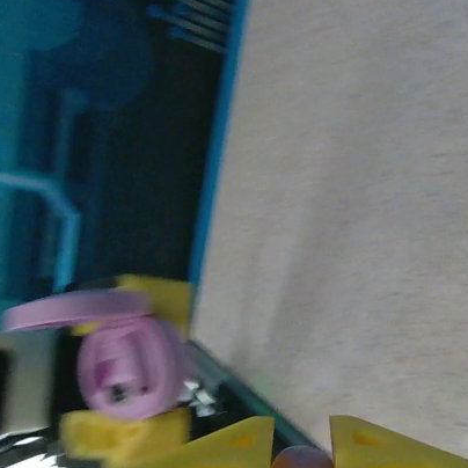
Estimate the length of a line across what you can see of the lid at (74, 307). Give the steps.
Real size ≈ 1.1 cm
Endpoints: (73, 292), (77, 323)
Size in the image = √((77 - 73)² + (323 - 292)²) = 31 px
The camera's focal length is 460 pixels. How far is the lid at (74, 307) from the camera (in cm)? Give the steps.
Depth = focal length · real size / size in the image = 460 · 1.1 / 31 = 16.3 cm
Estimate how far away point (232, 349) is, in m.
0.679
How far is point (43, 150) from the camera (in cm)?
69.4
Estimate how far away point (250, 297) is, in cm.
64.8
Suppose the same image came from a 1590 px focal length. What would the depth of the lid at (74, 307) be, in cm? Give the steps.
Depth = focal length · real size / size in the image = 1590 · 1.1 / 31 = 56.4 cm
